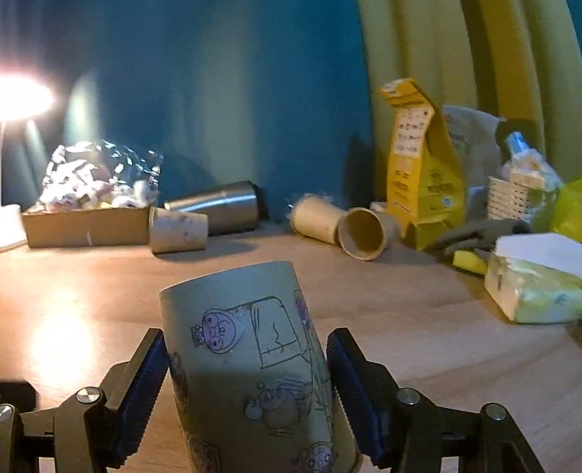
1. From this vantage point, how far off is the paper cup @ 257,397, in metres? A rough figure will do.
0.08 metres.
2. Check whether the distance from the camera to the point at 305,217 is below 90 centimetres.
Yes.
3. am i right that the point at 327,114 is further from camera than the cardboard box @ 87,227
Yes.
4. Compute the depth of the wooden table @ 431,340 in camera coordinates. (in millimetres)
257 millimetres.
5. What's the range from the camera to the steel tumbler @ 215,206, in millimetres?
520 millimetres.
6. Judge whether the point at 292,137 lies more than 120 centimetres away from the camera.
No.
